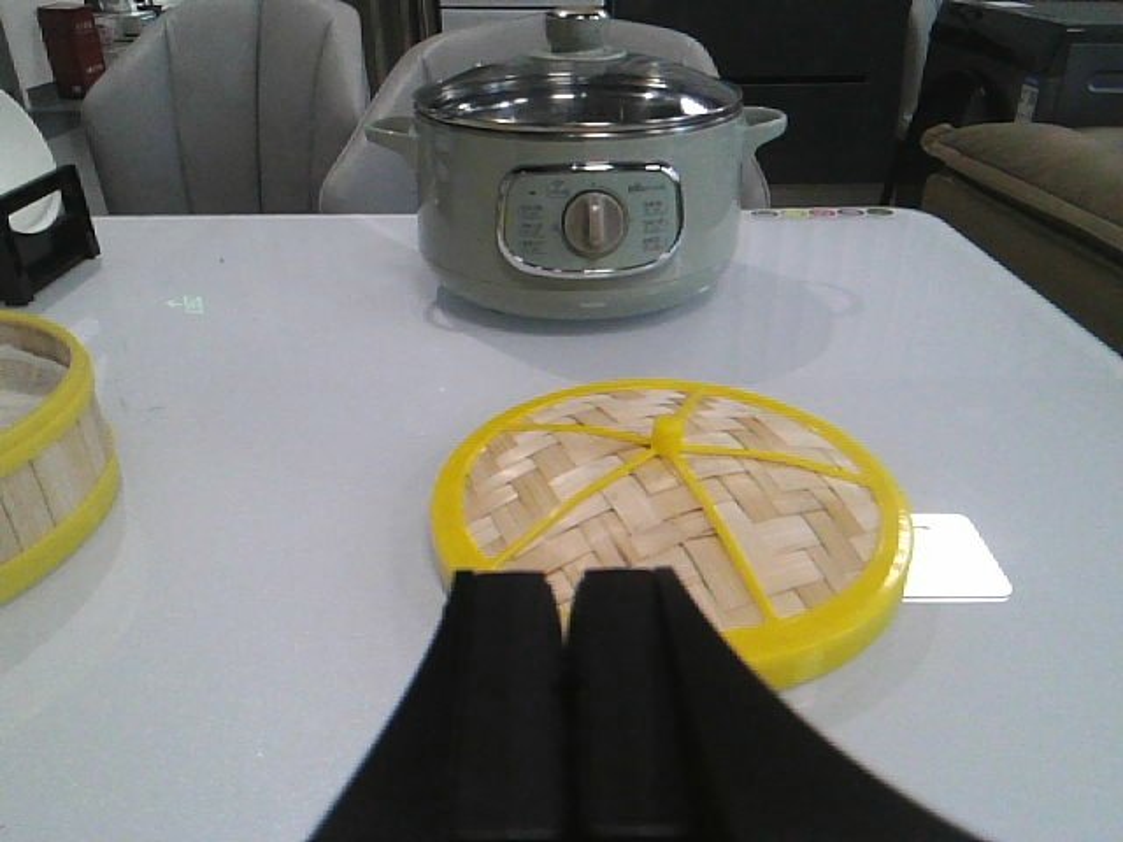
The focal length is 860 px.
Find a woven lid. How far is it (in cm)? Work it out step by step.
Pixel: (720, 483)
Opposite edges: (473, 437), (903, 588)
Size in the image = √((903 - 473)² + (588 - 437)²) = 456 px
True size ≈ 21.3 cm
Depth = focal length · true size / size in the image = 860 · 21.3 / 456 = 40.2 cm
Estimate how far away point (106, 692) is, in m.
0.327
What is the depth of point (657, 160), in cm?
54.9
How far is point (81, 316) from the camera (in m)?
0.637
